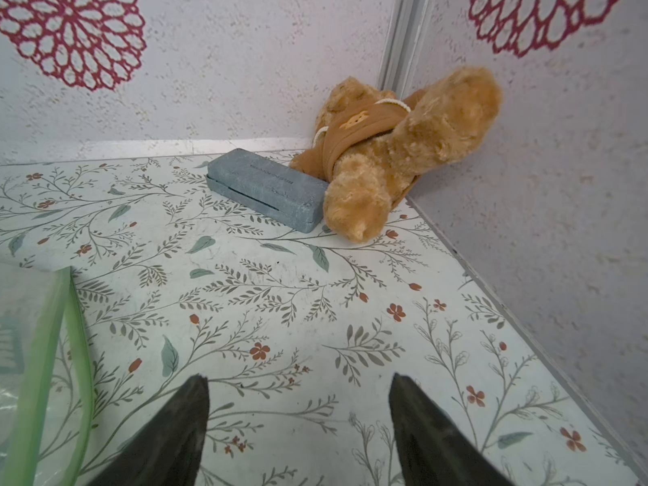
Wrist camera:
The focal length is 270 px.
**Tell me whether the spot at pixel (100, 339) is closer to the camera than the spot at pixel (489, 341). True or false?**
true

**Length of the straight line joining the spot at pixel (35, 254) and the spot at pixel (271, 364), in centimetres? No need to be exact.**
approximately 27 centimeters

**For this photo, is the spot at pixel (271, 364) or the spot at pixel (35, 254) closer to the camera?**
the spot at pixel (271, 364)

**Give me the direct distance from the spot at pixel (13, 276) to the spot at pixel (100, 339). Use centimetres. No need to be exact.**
approximately 13 centimeters

